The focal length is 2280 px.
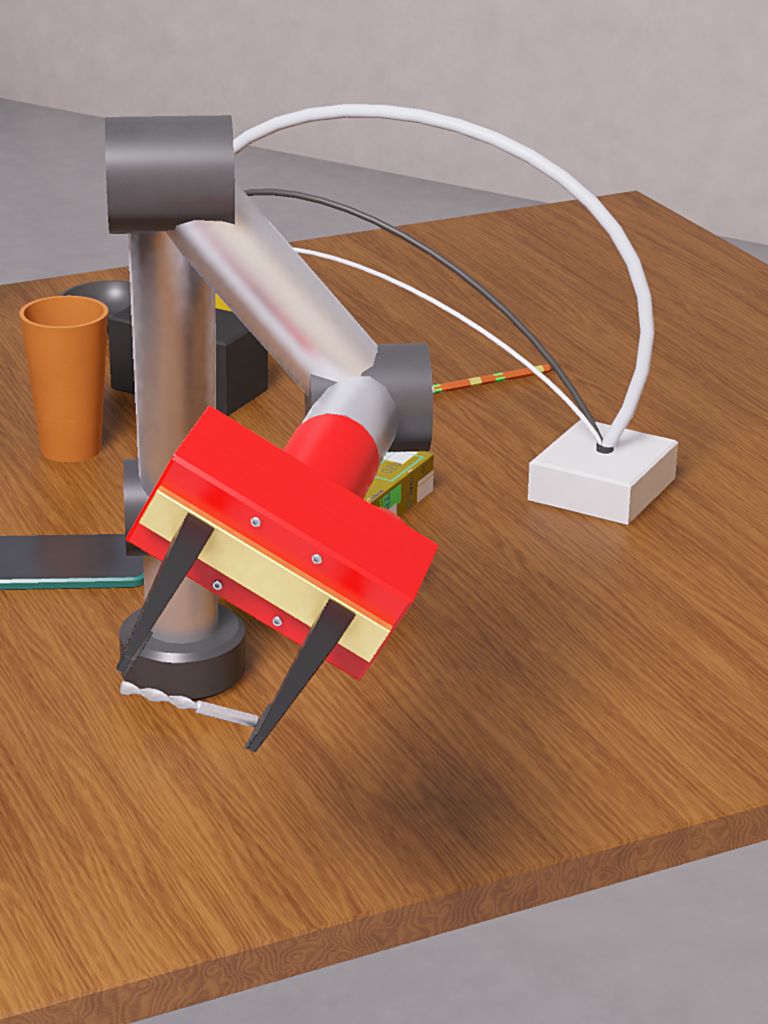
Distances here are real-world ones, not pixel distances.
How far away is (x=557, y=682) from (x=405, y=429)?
288 mm

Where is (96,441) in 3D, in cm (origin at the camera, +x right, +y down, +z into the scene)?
(-22.2, -5.4, 176.3)

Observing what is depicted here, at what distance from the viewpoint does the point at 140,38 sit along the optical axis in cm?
511.9

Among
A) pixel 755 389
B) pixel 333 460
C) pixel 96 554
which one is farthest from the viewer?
pixel 755 389

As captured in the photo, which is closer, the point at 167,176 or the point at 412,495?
the point at 167,176

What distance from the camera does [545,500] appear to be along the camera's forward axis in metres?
1.699

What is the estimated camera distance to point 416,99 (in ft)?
15.829

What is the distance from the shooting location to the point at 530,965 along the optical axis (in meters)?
2.483

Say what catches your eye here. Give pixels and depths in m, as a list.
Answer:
- pencil (489, 379): 1.902 m

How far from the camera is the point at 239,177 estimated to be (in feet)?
16.019

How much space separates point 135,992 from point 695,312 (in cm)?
104.4

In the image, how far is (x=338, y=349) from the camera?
4.061 feet

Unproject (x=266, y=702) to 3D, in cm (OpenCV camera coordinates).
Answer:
(-7.4, 12.1, 144.6)

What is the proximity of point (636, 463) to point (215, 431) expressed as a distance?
2.079ft

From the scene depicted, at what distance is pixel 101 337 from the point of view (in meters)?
1.723

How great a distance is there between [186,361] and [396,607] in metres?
0.267

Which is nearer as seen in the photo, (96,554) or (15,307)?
(96,554)

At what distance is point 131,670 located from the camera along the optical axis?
1447mm
